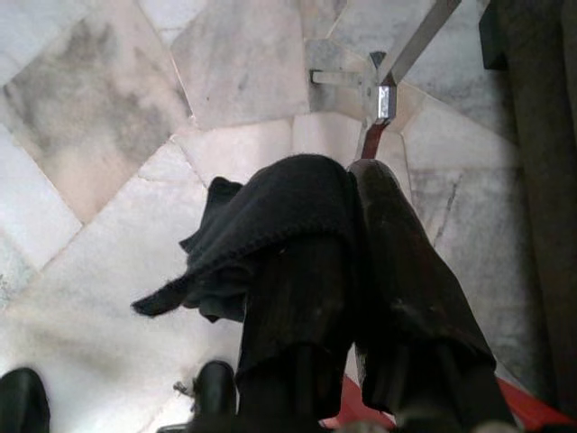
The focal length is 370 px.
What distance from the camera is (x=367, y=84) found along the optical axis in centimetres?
42.7

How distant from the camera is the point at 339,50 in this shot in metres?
0.78

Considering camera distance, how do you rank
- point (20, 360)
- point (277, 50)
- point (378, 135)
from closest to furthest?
point (378, 135)
point (20, 360)
point (277, 50)

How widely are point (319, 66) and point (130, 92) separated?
0.39 m

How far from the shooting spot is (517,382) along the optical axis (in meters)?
0.71

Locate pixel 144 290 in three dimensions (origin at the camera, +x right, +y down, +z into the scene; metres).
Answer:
(-0.260, 0.141, 0.656)

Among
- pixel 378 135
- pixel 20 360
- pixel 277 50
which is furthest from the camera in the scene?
pixel 277 50

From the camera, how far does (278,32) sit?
77.2 centimetres

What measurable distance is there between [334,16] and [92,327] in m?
0.79

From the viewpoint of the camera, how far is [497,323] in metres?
0.73

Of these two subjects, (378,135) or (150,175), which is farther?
(150,175)

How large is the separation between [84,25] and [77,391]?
2.285ft

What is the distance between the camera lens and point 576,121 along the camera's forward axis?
53.5 centimetres

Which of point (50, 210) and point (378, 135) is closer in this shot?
point (378, 135)

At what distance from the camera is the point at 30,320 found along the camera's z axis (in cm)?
63.0

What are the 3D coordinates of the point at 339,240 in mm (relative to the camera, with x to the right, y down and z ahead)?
(9, 5, 62)

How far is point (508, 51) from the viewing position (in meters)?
0.72

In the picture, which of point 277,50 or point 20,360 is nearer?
point 20,360

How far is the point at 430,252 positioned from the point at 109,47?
0.84m

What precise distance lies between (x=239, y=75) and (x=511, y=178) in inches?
24.33

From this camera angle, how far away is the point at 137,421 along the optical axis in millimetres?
620

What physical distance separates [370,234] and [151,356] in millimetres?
677

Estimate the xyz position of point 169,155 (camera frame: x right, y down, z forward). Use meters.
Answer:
(-0.231, -0.108, 0.702)
